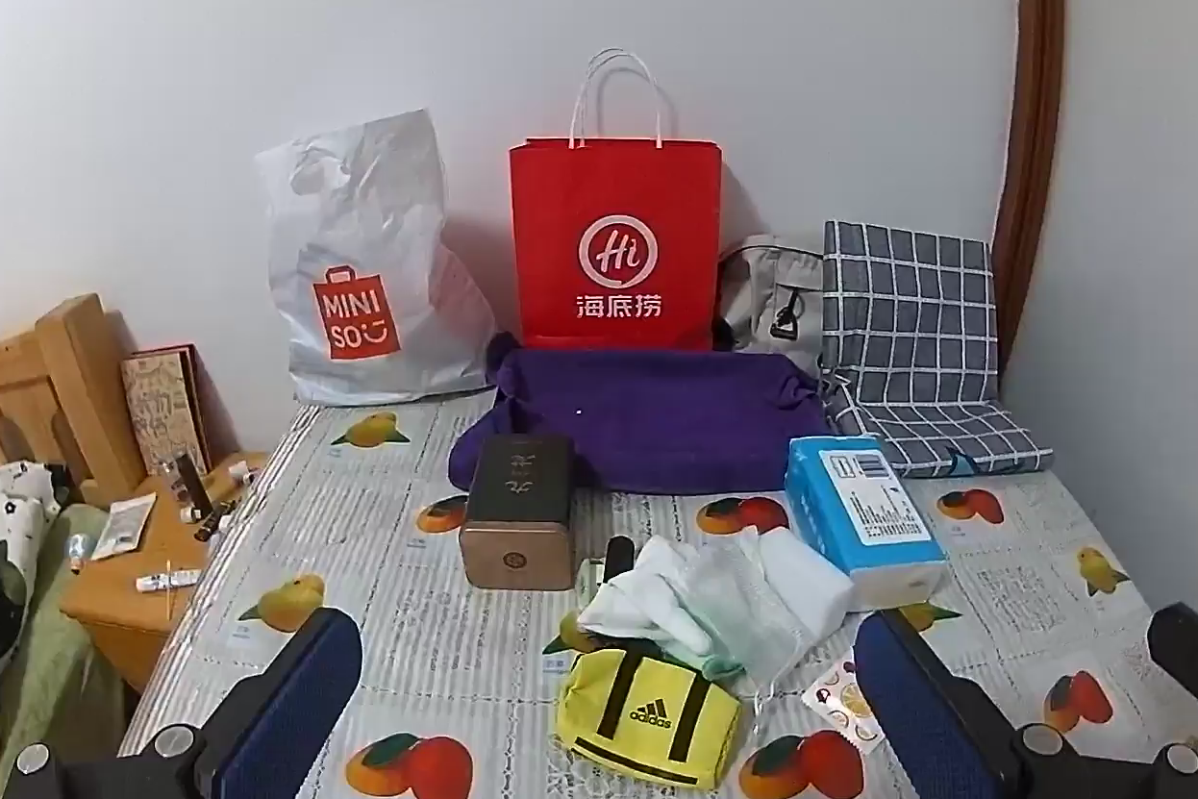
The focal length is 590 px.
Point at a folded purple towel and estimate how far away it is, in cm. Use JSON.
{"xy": [639, 417], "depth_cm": 63.4}
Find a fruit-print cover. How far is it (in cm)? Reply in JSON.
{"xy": [447, 701], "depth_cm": 35.9}
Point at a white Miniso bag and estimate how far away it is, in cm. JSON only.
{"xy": [361, 278], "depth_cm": 53.5}
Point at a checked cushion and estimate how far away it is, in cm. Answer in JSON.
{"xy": [909, 336], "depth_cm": 63.1}
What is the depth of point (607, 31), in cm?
58.7
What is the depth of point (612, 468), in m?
0.53
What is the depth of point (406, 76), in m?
0.60
